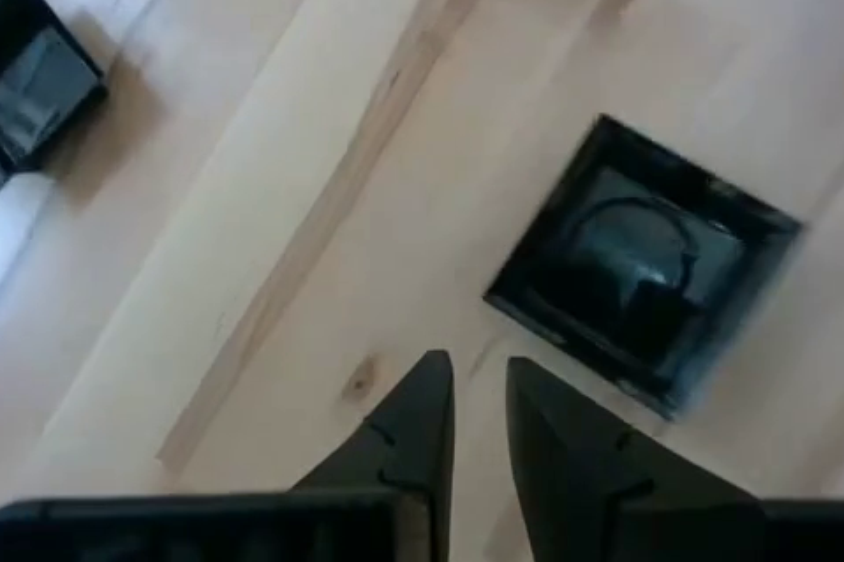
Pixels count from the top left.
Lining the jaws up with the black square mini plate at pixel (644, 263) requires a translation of 2.0 inches right and 0.2 inches up.
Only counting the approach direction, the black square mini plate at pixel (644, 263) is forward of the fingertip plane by 2.3 inches.
